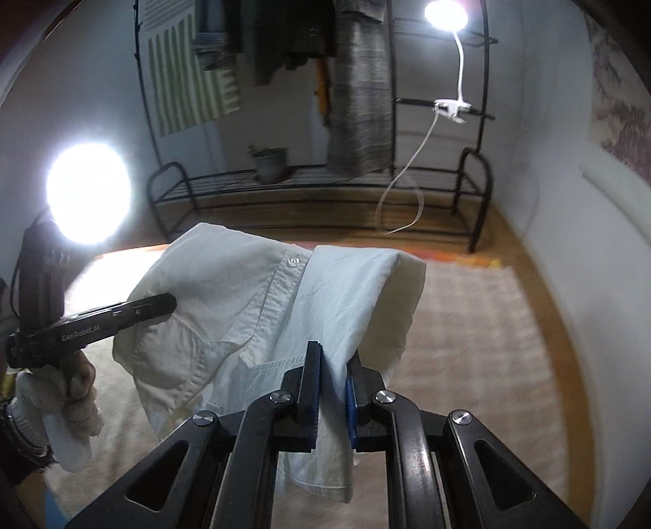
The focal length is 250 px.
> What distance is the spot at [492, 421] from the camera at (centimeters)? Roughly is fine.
19 centimeters.
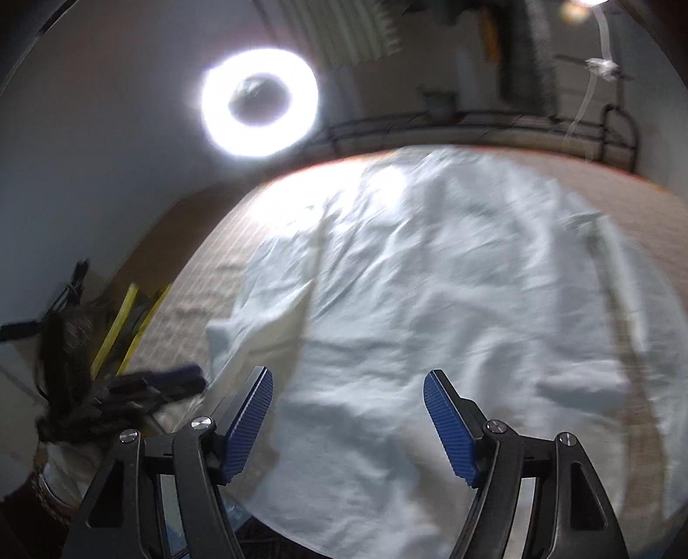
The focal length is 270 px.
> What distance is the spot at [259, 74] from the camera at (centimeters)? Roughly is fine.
48 centimeters.
